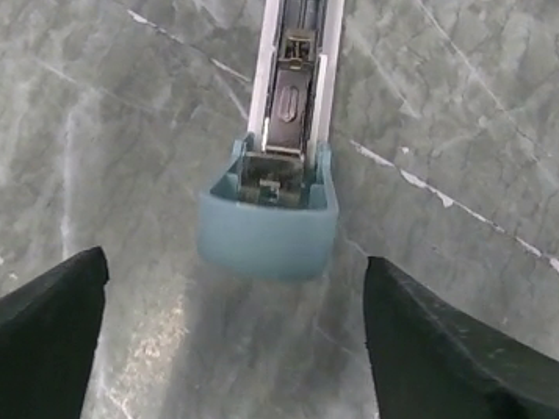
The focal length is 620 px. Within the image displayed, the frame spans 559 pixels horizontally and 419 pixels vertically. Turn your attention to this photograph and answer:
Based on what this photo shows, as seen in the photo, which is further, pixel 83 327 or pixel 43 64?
pixel 43 64

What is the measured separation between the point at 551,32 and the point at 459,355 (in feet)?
0.634

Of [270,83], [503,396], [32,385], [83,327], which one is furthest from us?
[270,83]

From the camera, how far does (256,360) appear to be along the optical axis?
8.79 inches

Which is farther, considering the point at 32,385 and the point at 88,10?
the point at 88,10

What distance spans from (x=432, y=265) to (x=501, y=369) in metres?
0.147

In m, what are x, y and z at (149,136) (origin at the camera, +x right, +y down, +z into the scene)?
(-0.050, -0.028, 0.234)

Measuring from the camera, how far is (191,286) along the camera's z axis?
227mm

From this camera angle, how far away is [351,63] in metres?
0.238

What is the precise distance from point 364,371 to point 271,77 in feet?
0.364

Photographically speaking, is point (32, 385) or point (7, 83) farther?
point (7, 83)

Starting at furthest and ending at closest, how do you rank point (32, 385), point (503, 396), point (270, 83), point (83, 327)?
point (270, 83) → point (83, 327) → point (32, 385) → point (503, 396)

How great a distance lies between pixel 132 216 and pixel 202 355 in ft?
0.190

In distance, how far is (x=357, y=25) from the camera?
0.787ft

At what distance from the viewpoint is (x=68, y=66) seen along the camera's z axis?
238mm

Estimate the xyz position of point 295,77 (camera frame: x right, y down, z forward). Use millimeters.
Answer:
(6, -49, 226)

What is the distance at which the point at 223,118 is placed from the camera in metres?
0.235

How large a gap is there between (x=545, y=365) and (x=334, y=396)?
5.58 inches

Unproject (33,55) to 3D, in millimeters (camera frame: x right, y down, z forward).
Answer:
(-98, -61, 239)

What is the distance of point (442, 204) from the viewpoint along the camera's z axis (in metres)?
0.231

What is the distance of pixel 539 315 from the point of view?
22.5cm

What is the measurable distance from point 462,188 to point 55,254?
0.155 meters

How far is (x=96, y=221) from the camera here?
0.230m
